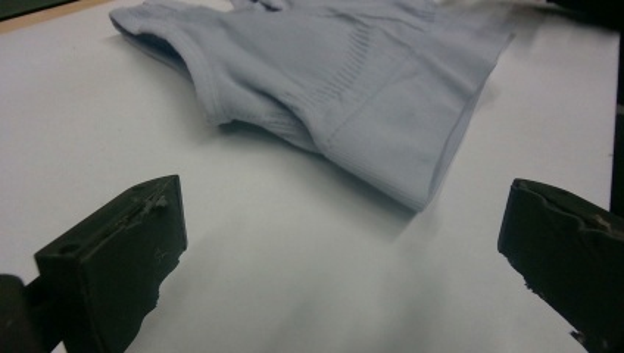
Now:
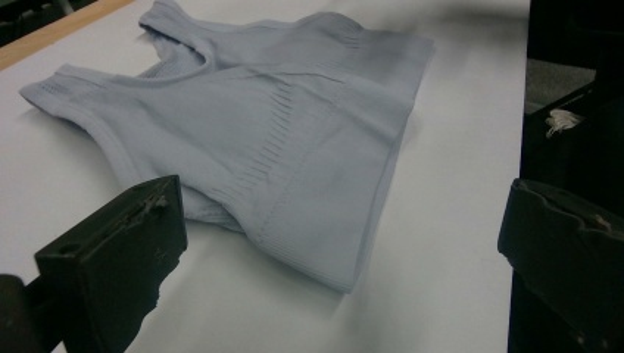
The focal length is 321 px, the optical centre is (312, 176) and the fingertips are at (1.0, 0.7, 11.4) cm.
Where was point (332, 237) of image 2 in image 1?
[404, 160]
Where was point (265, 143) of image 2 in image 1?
[340, 70]
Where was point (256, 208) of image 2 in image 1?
[328, 117]
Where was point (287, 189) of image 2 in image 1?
[360, 109]
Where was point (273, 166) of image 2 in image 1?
[346, 90]
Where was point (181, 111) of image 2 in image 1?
[260, 31]
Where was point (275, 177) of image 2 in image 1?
[349, 97]
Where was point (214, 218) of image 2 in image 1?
[280, 127]
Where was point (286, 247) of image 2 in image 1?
[357, 155]
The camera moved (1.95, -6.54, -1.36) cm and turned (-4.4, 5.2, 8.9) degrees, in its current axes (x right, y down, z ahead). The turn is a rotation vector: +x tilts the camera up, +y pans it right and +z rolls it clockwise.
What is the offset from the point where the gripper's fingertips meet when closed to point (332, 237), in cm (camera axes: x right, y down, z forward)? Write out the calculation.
Match in image 1: (404, 160)
Lens distortion: small
Without the rotation = (404, 160) rotated by (4.4, -5.2, -8.9) degrees = (369, 124)
Parallax in y = 124 - 237 = -113 px
Pixels from centre = 124 - 176 = -52 px
Depth = (focal length * move down - pixels from centre * move ahead) / parallax = (321 * (-6.54) - (-52) * (-1.36)) / (-113) = (-2099.34 - 70.72) / (-113) = -2170.06 / (-113) = 19.2 cm
Right of the camera = (x - centre x) * depth / focal length = (332 - 312) * 19.2 / 321 = 1.2 cm
Down from the camera = (y - centre y) * depth / focal length = (237 - 176) * 19.2 / 321 = 3.6 cm
Offset = (right, down, depth) - fingertips = (1.2, 3.6, 19.2) - (1.0, 0.7, 11.4) = (0.2, 2.9, 7.8) cm
Would closing now pinch that exact spot? no
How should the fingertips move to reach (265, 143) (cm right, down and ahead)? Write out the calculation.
Match in image 1: (340, 70)
Lens distortion: small
Without the rotation = (340, 70) rotated by (4.4, -5.2, -8.9) degrees = (292, 41)
Parallax in y = 41 - 143 = -102 px
Pixels from centre = 41 - 176 = -135 px
Depth = (focal length * move down - pixels from centre * move ahead) / parallax = (321 * (-6.54) - (-135) * (-1.36)) / (-102) = (-2099.34 - 183.6) / (-102) = -2282.94 / (-102) = 22.4 cm
Right of the camera = (x - centre x) * depth / focal length = (265 - 312) * 22.4 / 321 = -3.3 cm
Down from the camera = (y - centre y) * depth / focal length = (143 - 176) * 22.4 / 321 = -2.3 cm
Offset = (right, down, depth) - fingertips = (-3.3, -2.3, 22.4) - (1.0, 0.7, 11.4) = (-4.3, -3.0, 11.0) cm
Would closing now pinch that exact spot? no
